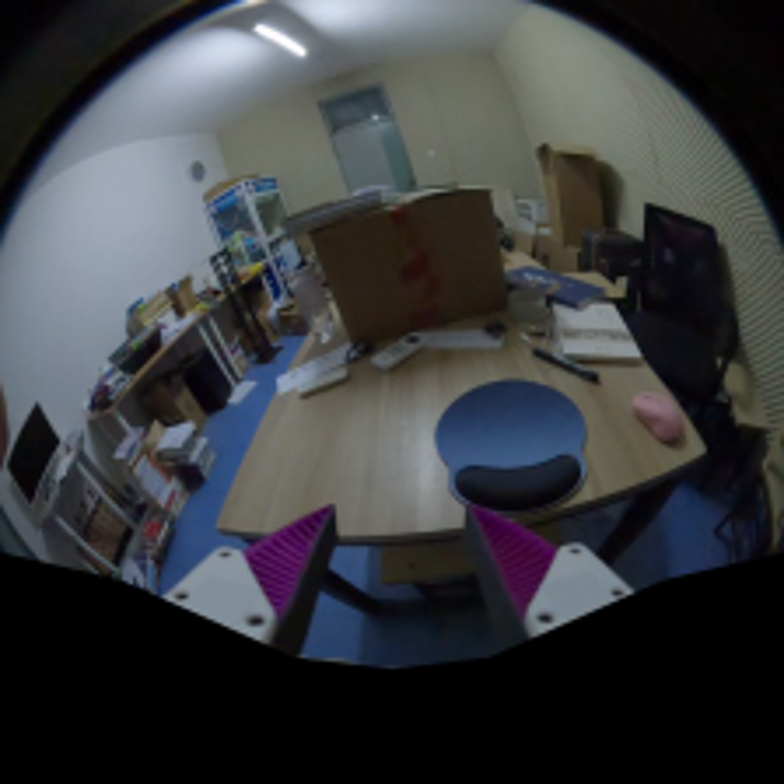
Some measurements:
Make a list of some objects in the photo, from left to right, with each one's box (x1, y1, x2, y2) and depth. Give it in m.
- cardboard box: [126, 290, 172, 336]; 1.735 m
- cardboard box: [140, 374, 206, 430]; 1.738 m
- cardboard box: [164, 276, 200, 318]; 2.031 m
- white remote control: [298, 368, 346, 396]; 0.666 m
- cardboard box: [312, 189, 508, 343]; 0.641 m
- white remote control: [371, 332, 424, 371]; 0.671 m
- blue mouse pad: [434, 382, 588, 511]; 0.411 m
- blue book: [504, 266, 606, 308]; 0.666 m
- cardboard box: [536, 144, 606, 245]; 1.510 m
- cardboard box: [536, 234, 581, 273]; 2.104 m
- white notebook: [553, 304, 640, 360]; 0.530 m

